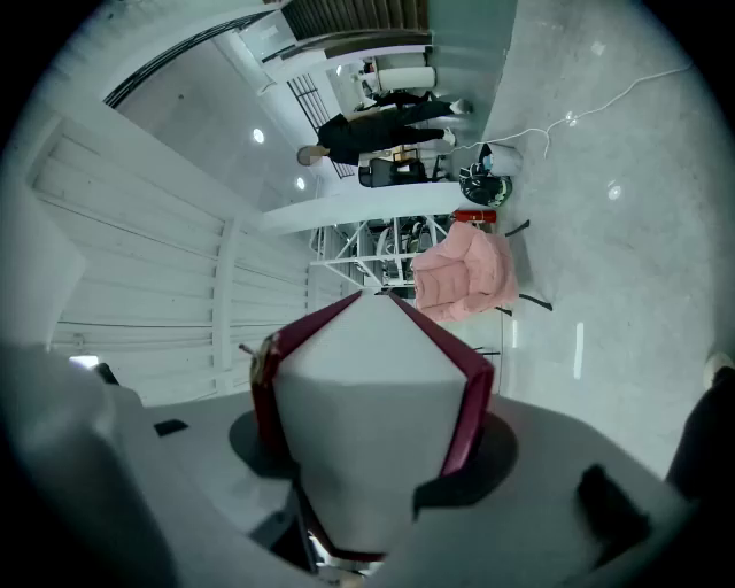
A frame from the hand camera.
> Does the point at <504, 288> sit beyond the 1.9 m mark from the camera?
Nope
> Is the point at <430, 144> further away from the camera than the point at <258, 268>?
Yep
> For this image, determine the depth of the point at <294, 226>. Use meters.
1.95 m
